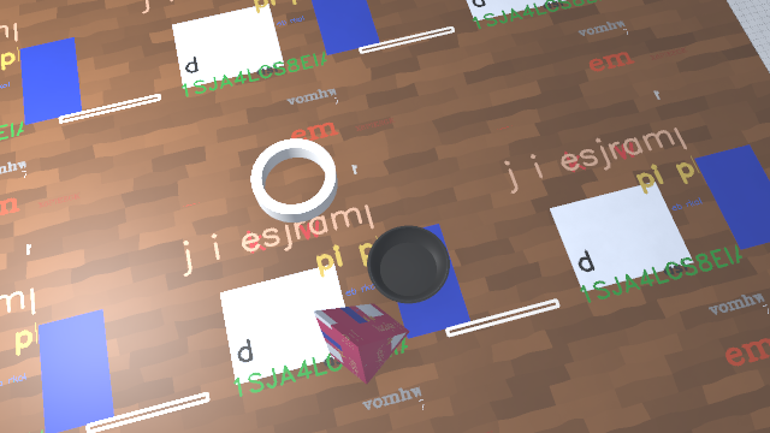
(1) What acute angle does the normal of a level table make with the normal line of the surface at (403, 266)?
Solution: About 0 degrees
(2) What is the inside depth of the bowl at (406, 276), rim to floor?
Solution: About 0.7 inches
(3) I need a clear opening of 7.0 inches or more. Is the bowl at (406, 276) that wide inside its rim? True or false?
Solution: False
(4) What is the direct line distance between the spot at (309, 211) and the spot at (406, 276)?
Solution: About 5.3 inches
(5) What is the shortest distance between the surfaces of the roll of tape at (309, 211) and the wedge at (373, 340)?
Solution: About 5.0 inches
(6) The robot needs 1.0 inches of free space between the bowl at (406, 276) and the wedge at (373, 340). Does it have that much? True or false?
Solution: False
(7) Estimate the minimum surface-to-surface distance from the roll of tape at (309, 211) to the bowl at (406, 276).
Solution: About 3.1 inches
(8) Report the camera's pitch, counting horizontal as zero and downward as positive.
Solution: About 66 degrees
